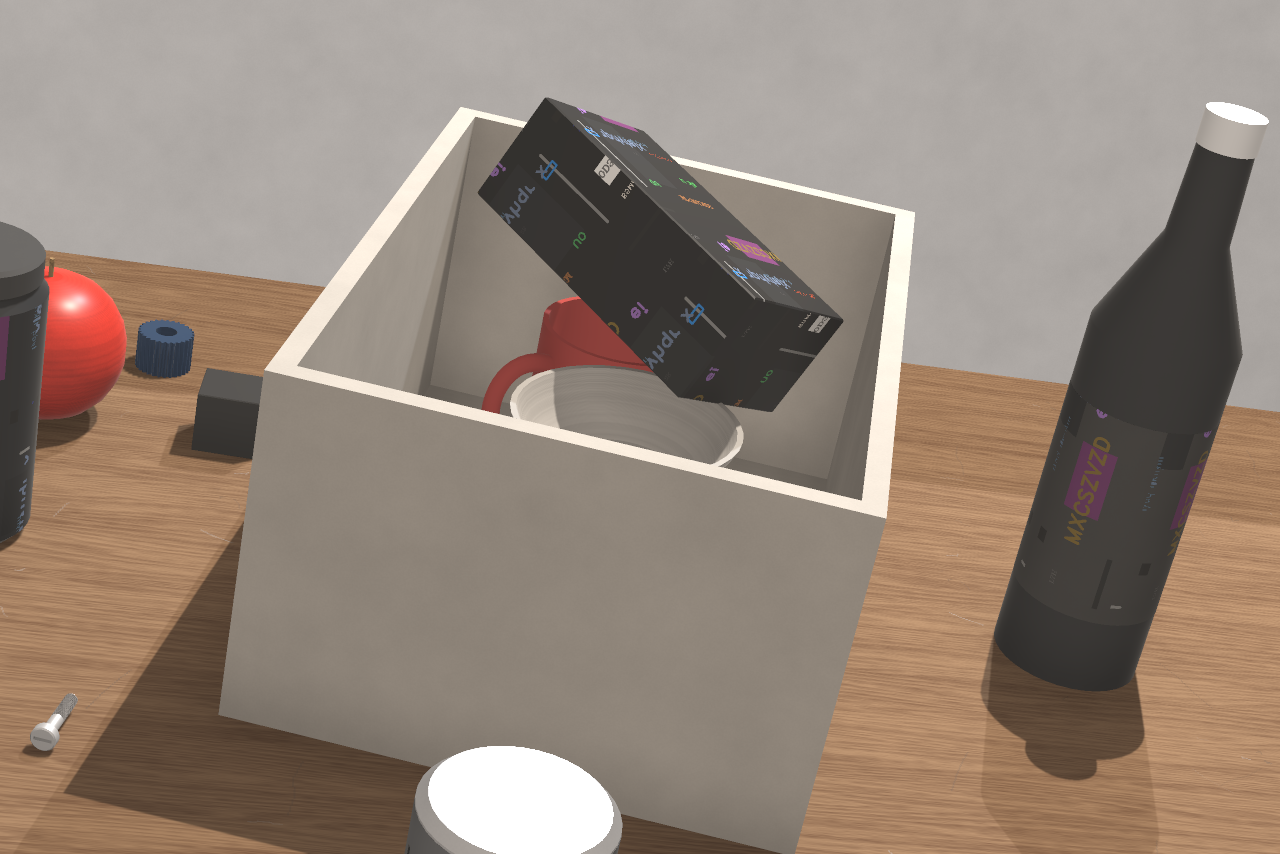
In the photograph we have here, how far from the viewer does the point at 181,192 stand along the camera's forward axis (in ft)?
4.854

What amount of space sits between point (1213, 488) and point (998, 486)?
15.5 centimetres

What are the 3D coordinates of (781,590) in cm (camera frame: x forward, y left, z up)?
(93.4, -5.8, -6.7)

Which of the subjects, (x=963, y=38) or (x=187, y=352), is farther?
(x=963, y=38)

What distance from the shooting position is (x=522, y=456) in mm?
925

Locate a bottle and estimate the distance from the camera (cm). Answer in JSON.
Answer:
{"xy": [1135, 432], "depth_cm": 110.0}

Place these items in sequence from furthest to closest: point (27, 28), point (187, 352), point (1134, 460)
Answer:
point (27, 28) → point (187, 352) → point (1134, 460)

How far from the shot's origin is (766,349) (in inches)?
44.06

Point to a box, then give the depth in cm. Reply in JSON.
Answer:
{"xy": [659, 258], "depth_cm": 110.4}

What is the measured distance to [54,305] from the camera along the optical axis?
3.831 ft

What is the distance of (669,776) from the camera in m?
0.979

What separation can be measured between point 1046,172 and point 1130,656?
0.476m

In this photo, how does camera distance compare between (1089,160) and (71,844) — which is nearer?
(71,844)

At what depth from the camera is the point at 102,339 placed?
1180 mm

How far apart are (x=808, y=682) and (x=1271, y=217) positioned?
2.523 ft

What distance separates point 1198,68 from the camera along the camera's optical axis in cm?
151.9

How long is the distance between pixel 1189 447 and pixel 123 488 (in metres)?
0.535

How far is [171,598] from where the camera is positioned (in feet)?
3.528

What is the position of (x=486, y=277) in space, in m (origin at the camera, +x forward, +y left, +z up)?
(1.297, 0.088, 0.085)
